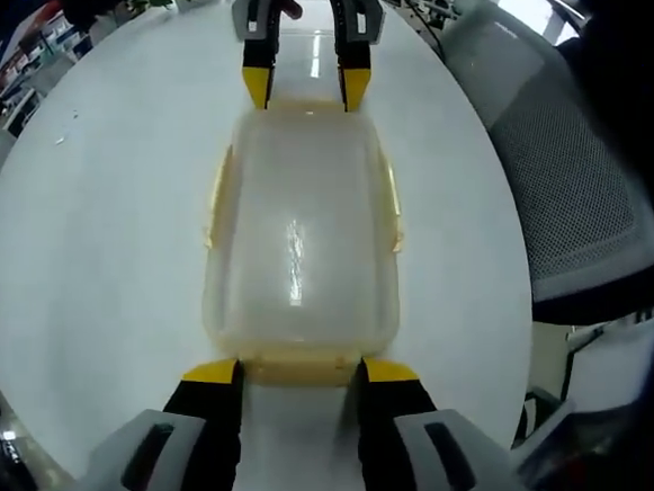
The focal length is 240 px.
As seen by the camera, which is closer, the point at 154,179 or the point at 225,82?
the point at 154,179

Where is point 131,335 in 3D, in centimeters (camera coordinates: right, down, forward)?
(-12.8, 5.9, 10.9)

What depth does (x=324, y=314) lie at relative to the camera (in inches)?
5.05

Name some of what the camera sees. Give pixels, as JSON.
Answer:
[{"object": "white table", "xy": [104, 224]}, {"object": "clear container", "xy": [298, 247]}]

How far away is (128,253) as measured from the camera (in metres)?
0.126

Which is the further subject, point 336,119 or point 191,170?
point 336,119

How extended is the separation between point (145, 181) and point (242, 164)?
0.277ft

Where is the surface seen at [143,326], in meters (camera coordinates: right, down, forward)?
(-0.116, 0.052, 0.113)

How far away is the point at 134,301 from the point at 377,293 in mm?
158

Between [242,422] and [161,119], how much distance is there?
0.853ft

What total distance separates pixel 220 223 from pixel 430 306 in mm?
142

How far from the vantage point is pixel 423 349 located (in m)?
0.127

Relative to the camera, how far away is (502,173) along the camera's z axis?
185 millimetres

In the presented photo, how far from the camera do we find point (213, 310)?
0.122 m

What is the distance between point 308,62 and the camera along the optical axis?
0.684 feet

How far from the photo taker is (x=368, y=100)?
191 mm

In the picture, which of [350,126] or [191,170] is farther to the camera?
[350,126]

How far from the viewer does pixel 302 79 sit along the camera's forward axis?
0.194 m
